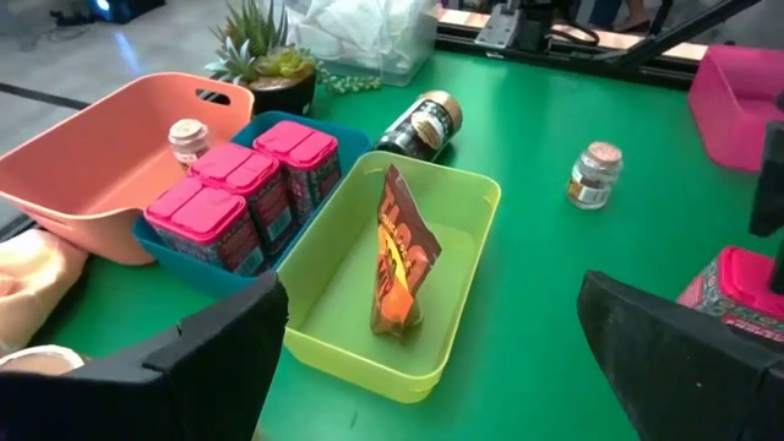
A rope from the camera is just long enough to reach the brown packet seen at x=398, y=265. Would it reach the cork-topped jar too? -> no
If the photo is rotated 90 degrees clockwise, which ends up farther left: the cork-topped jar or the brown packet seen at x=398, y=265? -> the brown packet
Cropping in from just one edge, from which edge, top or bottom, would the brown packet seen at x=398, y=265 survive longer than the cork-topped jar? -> top
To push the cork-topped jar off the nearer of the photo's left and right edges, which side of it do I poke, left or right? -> left
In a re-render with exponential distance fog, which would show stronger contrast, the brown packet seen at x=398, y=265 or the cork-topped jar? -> the brown packet
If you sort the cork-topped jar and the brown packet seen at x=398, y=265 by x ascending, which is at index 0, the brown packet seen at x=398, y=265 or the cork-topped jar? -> the brown packet
